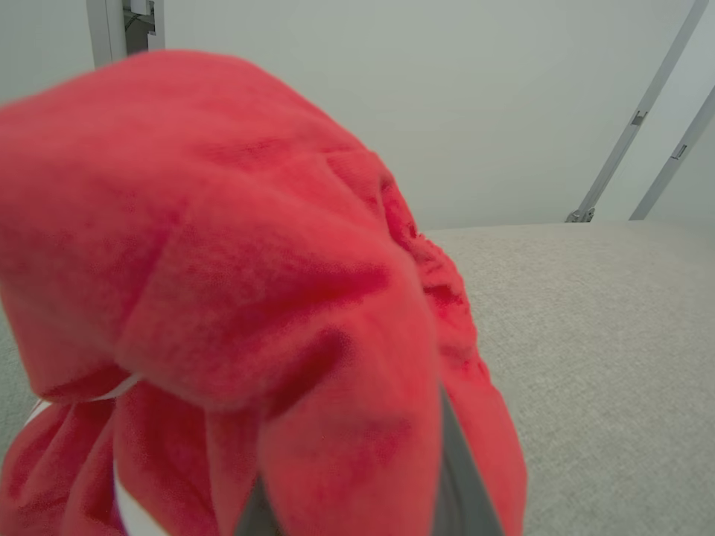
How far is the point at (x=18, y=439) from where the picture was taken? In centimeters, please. Maybe 12.1 cm.
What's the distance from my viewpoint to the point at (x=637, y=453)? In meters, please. Close to 0.183 m.
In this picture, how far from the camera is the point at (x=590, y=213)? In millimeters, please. The camera is 1009 mm from the point at (x=590, y=213).
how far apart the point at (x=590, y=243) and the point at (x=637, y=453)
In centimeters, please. Just about 28.3 cm.
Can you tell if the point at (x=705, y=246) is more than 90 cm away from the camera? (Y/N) N.
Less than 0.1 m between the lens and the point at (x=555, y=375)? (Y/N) N.
